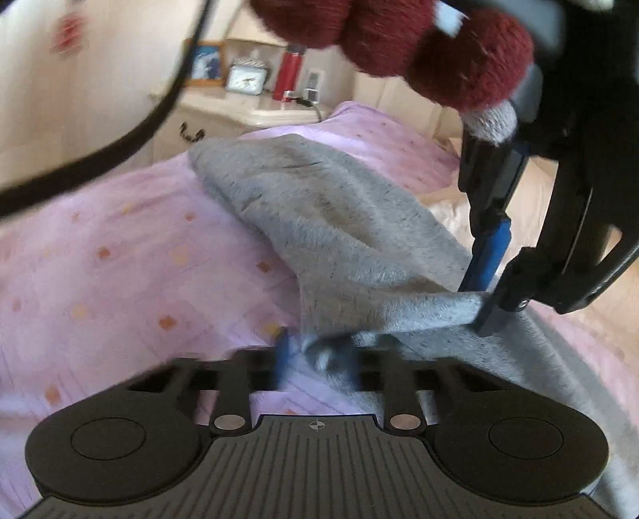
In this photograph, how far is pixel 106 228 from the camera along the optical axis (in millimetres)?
237

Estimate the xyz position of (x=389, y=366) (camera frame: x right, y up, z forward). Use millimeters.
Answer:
(20, -29, 84)

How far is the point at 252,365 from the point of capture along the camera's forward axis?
0.085 m

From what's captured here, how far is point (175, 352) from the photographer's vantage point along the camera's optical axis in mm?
177

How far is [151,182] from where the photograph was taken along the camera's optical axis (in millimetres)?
308

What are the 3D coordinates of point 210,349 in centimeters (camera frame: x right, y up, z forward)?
(-7.2, -5.4, 18.6)

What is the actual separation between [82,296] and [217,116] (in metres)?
0.723

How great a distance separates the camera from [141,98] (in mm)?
1018

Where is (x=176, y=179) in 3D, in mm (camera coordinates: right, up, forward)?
(-172, 108, 323)

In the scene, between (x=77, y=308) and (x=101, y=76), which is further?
(x=101, y=76)

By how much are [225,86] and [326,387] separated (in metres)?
1.078

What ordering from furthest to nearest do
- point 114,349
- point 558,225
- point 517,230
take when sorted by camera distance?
point 517,230, point 114,349, point 558,225

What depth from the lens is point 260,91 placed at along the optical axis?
85.3 cm

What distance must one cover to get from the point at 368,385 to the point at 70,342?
0.201m

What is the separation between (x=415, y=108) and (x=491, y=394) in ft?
2.949

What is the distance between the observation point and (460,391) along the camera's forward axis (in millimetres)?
66

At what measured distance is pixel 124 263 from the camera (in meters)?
0.215

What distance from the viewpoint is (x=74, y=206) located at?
0.798ft

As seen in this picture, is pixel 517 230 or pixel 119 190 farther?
pixel 517 230

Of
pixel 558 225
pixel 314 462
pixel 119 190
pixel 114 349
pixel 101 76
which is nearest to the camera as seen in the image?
pixel 314 462

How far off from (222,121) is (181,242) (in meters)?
0.637

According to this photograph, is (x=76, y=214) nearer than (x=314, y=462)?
No

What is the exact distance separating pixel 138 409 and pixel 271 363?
0.044 m
